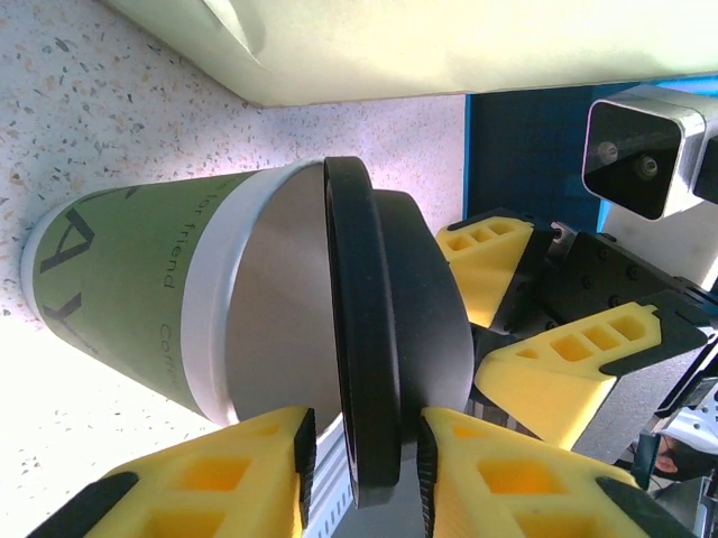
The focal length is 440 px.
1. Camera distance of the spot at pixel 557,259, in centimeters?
22.0 centimeters.
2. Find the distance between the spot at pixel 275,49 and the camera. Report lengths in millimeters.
168 millimeters.
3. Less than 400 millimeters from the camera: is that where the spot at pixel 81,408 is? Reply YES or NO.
YES.
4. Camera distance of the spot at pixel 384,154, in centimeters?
41.4 centimeters.
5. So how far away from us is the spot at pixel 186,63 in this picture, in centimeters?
20.5 centimeters.
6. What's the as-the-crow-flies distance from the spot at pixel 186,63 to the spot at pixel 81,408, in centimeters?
16.1 centimeters.
